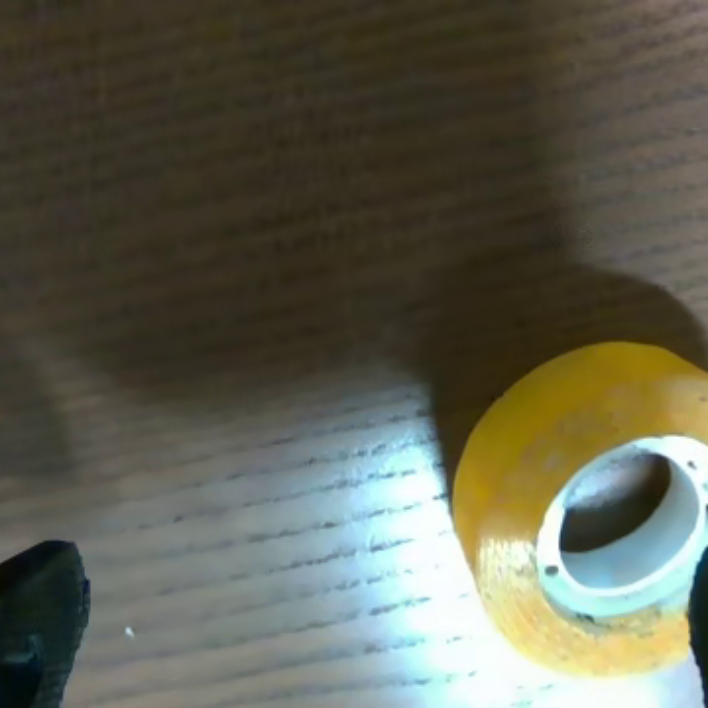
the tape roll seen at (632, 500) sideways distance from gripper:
Right by 50 millimeters.
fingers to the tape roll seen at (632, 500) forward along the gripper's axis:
28 millimeters.
